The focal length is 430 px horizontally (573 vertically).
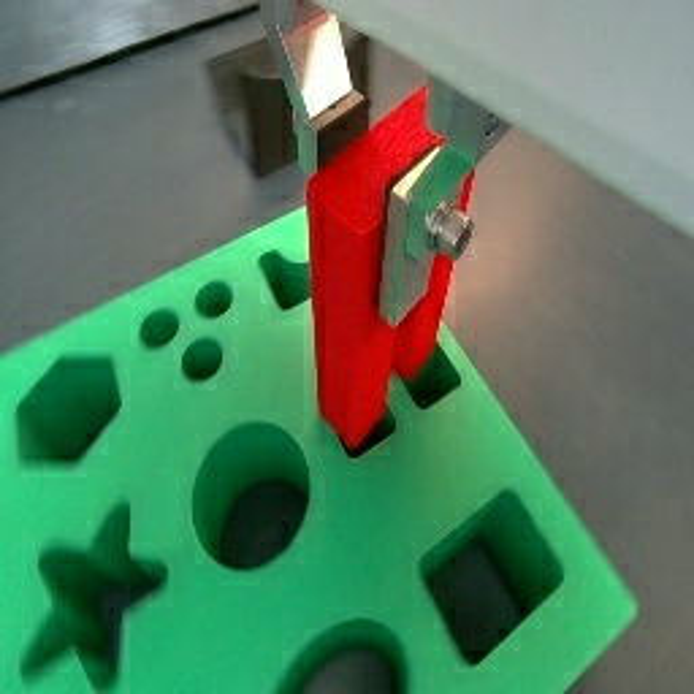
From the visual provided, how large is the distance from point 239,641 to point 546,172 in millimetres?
364

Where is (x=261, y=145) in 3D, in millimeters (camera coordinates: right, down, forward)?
(-65, -130, 358)

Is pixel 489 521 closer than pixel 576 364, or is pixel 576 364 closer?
pixel 489 521

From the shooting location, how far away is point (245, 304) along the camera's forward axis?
9.48 inches

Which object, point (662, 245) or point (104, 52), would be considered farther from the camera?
point (104, 52)

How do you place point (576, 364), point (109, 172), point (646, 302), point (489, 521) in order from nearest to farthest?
point (489, 521) < point (576, 364) < point (646, 302) < point (109, 172)

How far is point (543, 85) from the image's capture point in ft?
0.218

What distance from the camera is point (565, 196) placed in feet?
1.162

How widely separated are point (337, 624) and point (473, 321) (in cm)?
18.7

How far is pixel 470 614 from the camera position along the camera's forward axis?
0.211 m

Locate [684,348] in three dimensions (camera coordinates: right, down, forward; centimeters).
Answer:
(23.2, -0.1, 28.2)

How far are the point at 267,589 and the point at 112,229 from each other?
0.281 meters

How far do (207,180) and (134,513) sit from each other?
254mm

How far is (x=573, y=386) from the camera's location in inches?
10.69

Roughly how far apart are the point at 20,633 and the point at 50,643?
0.037ft

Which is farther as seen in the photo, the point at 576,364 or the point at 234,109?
the point at 234,109

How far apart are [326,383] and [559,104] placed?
0.423 feet

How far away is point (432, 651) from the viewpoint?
16.1cm

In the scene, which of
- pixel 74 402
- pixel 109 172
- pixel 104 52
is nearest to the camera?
pixel 74 402

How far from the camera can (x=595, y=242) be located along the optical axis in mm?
329

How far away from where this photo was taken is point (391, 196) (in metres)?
0.113

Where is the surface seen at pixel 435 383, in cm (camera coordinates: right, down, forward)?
(5.5, 1.4, 24.1)

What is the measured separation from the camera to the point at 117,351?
228 mm
